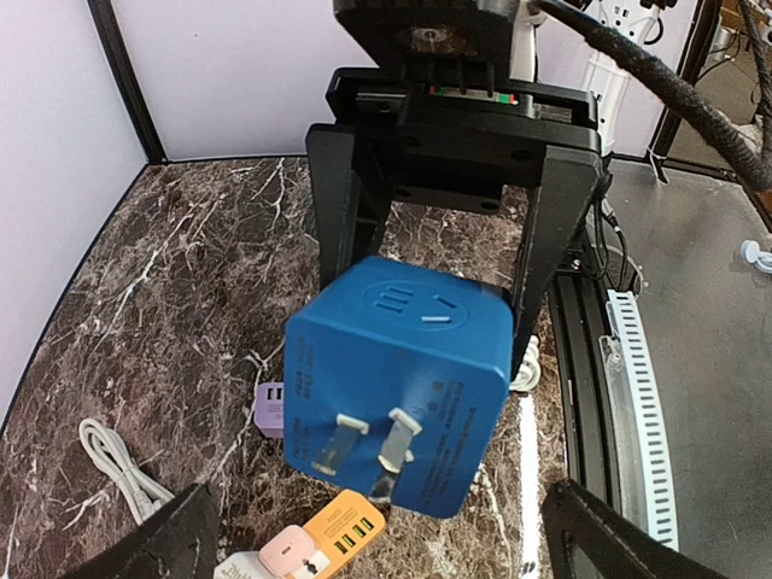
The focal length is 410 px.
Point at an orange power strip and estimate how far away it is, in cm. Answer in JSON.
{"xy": [344, 525], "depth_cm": 31.5}
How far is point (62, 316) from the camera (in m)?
0.499
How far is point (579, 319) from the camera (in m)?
0.461
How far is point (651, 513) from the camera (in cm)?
31.3
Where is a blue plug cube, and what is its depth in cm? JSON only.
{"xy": [398, 380], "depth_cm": 10.1}
